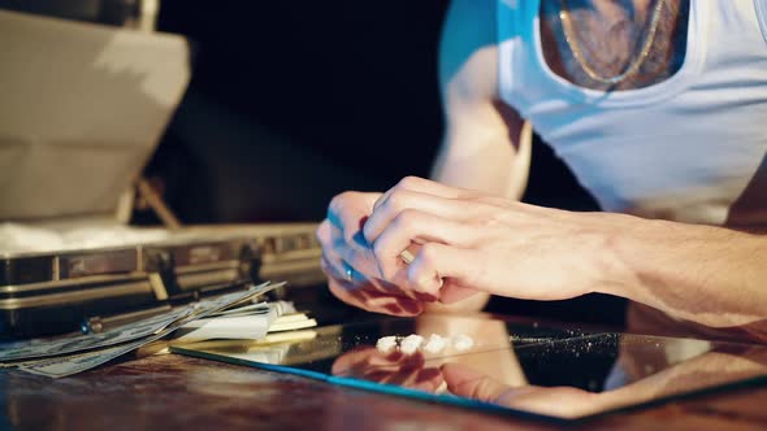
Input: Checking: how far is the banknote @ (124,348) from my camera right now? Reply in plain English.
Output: The distance between the lens and the banknote @ (124,348) is 57.4 centimetres.
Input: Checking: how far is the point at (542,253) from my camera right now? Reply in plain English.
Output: The distance between the lens and the point at (542,253) is 58.5 centimetres.
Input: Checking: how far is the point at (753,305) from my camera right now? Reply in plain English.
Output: The distance between the lens and the point at (753,305) is 59.4 centimetres.
